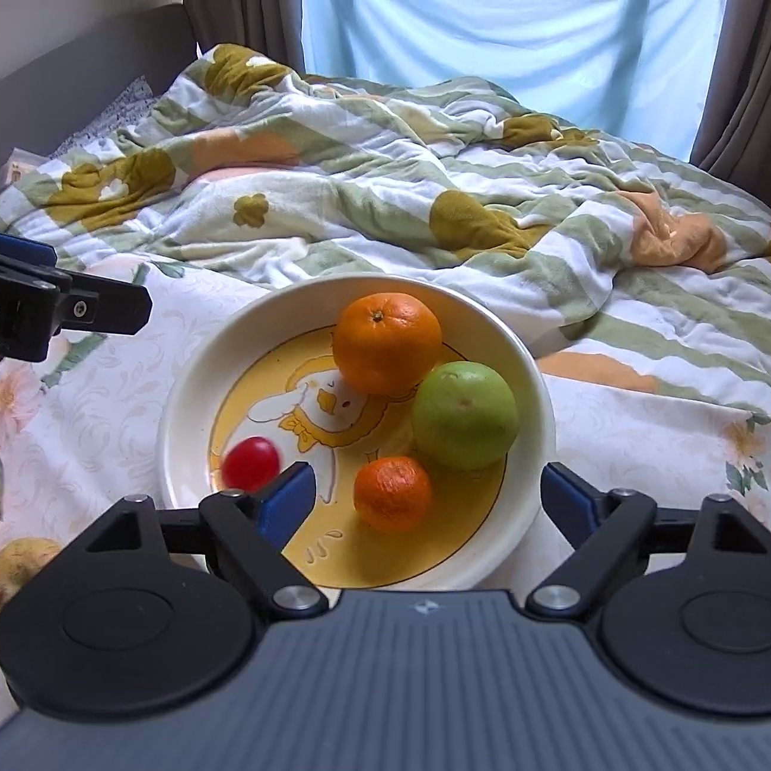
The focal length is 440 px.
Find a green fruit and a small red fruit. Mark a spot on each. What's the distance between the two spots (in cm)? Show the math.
Green fruit: at (463, 408), depth ≈ 18.8 cm
Small red fruit: at (252, 461), depth ≈ 19.0 cm
Gap across the image ≈ 10.0 cm
Depth gap = 19.0 - 18.8 = 0.2 cm
Total distance = sqrt(gap across the image^2 + depth gap^2) = sqrt(10.0^2 + 0.2^2) = 10.0 cm
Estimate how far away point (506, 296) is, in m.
0.465
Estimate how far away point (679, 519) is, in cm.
8.1
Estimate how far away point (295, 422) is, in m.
0.231
